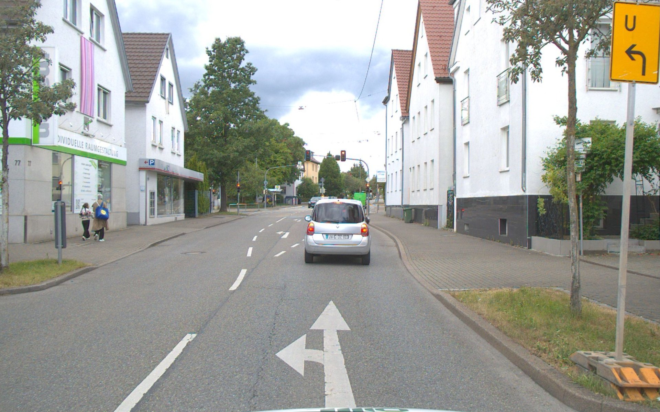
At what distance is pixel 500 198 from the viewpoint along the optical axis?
62.9ft

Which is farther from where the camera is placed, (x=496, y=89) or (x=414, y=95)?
(x=414, y=95)

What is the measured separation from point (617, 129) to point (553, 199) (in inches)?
94.2

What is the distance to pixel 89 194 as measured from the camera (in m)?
22.8

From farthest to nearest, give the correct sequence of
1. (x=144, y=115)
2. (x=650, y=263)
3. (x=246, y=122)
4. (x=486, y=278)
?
(x=246, y=122) > (x=144, y=115) > (x=650, y=263) > (x=486, y=278)

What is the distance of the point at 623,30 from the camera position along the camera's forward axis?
4470 mm

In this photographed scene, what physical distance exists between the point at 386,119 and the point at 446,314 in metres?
42.5

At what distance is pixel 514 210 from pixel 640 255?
4.22 meters

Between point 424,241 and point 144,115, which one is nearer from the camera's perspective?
point 424,241

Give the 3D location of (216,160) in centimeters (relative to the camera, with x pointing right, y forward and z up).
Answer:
(-1156, 5367, 385)

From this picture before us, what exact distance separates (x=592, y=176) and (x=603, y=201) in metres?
0.97

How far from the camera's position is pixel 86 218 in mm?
20053

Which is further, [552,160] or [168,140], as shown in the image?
[168,140]

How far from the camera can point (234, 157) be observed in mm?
53799

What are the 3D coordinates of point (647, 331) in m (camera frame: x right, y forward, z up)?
(3.48, 6.19, -1.37)

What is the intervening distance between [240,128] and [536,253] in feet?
151

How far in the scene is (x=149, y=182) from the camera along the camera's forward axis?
1228 inches

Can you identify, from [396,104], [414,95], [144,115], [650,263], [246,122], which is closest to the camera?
[650,263]

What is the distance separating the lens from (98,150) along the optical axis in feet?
78.0

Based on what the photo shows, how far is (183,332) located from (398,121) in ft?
124

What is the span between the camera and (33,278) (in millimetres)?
10467

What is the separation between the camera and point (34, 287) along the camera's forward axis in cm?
972

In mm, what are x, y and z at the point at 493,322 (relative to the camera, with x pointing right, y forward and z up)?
(1926, 6766, -1397)
